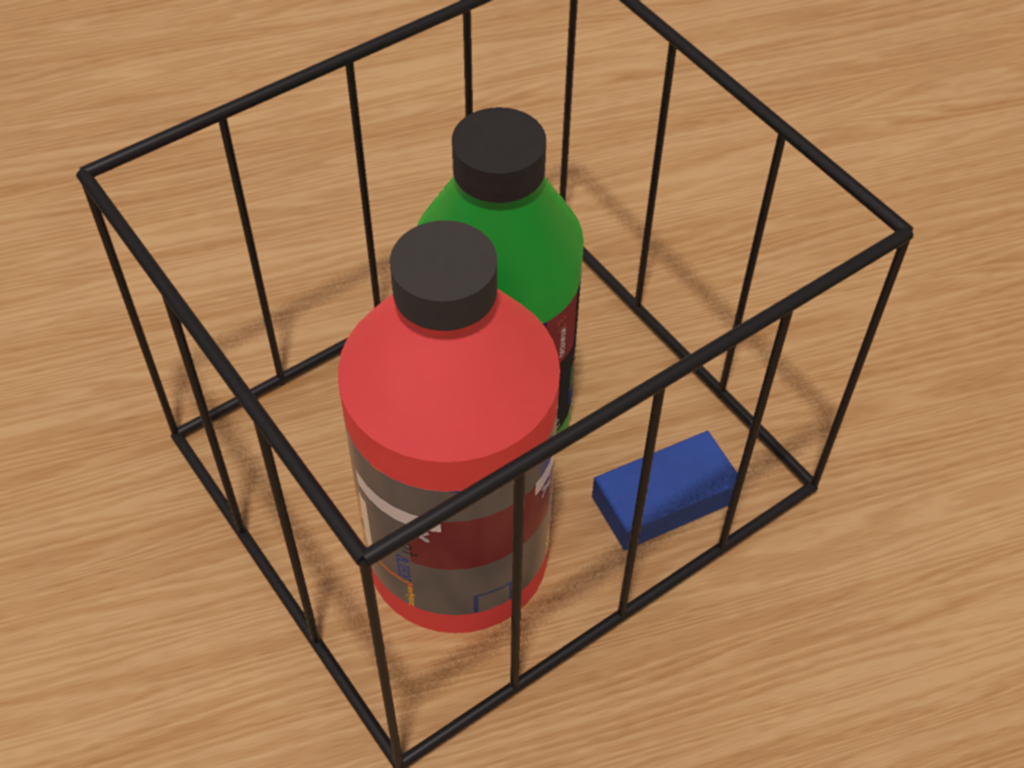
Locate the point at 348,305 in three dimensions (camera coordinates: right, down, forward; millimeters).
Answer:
(-71, -34, 568)

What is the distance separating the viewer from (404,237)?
368mm

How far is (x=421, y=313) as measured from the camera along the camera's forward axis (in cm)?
36.0

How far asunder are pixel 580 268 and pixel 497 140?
0.199ft

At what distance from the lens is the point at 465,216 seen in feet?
1.385

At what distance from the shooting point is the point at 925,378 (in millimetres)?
547

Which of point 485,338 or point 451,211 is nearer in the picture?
point 485,338

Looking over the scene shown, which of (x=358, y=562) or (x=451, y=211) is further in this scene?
(x=451, y=211)

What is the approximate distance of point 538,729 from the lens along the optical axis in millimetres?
456

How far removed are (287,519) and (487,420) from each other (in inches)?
2.79

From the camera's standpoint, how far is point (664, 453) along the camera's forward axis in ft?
1.658

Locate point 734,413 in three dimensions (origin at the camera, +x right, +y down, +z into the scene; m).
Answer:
(0.091, 0.012, 0.536)

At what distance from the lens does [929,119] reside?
2.103ft

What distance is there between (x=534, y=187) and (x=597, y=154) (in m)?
0.218

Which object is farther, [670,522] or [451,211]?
[670,522]

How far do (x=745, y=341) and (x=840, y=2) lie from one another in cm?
24.1

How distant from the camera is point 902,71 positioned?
0.662 meters
